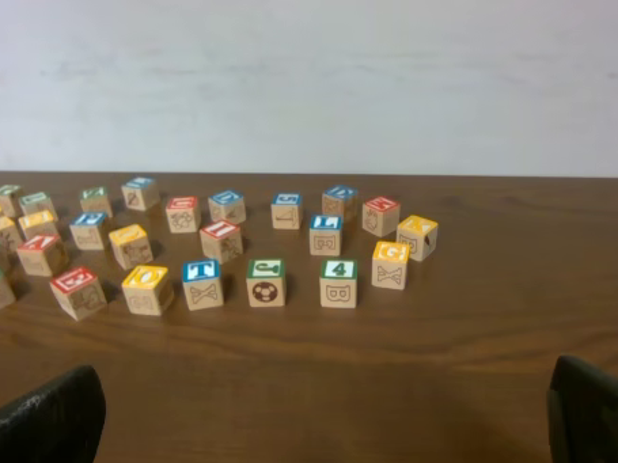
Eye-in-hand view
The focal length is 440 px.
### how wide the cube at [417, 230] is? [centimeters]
3.9 centimetres.

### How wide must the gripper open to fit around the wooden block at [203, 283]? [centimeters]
3.1 centimetres.

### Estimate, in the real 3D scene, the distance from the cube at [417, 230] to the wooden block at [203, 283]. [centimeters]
20.4 centimetres.

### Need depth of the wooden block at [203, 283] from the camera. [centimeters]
36.6 centimetres.

